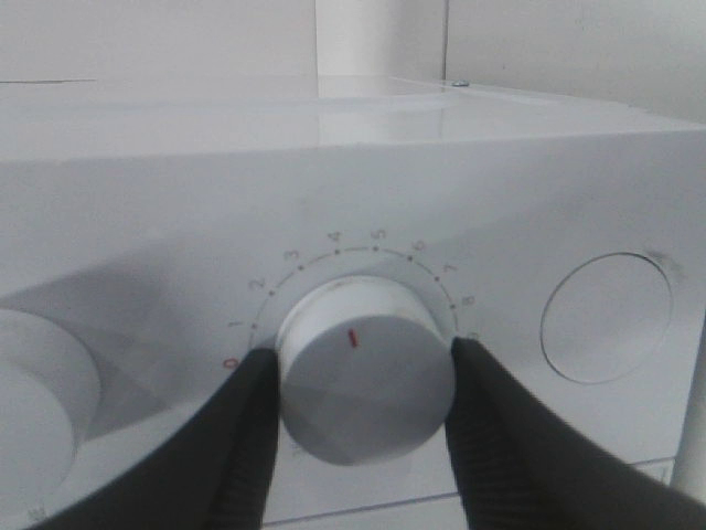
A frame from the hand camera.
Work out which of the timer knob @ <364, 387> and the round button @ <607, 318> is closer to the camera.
the timer knob
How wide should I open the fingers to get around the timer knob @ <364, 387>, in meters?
roughly 0.033 meters
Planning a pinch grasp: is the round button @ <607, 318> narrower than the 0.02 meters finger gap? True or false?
false
